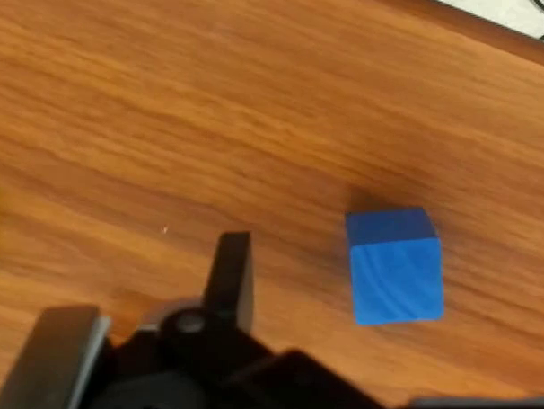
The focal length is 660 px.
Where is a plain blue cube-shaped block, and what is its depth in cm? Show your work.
Location: (395, 279)
Edges: (391, 208), (401, 322)
Span in the image = sqrt((401 - 391)**2 + (322 - 208)**2) = 114 px
Physical span ~ 3.9 cm
Distance = focal length * physical span / span in the image = 660 * 3.9 / 114 = 22.6 cm
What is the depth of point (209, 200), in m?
0.238
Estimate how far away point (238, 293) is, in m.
0.127
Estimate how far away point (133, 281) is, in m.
0.248
